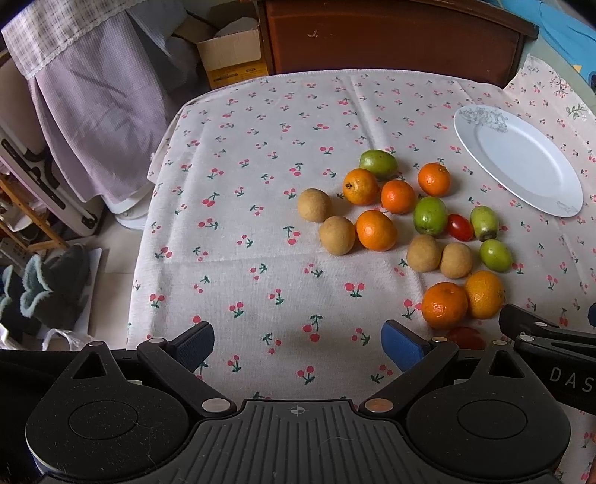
far object the red tomato at (x=459, y=227) vs the white plate at (x=521, y=164): The white plate.
depth reading for the cardboard box at (x=231, y=56): 0.43 metres.
depth at the point at (x=211, y=178): 0.26 metres.
the point at (x=525, y=169) depth from viewpoint: 0.24 metres.
the point at (x=373, y=292) z-depth: 0.19 metres.
